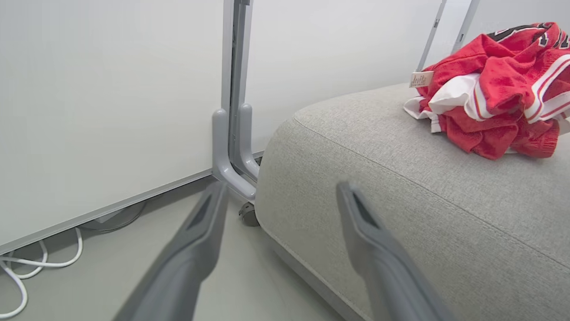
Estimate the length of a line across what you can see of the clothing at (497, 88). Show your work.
Actual span ≈ 17.6 cm
Edges: (469, 43), (541, 157)
Span in the image = √((541 - 469)² + (157 - 43)²) = 135 px
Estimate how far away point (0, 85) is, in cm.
38.3
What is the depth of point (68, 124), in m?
0.47
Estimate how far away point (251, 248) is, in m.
0.65
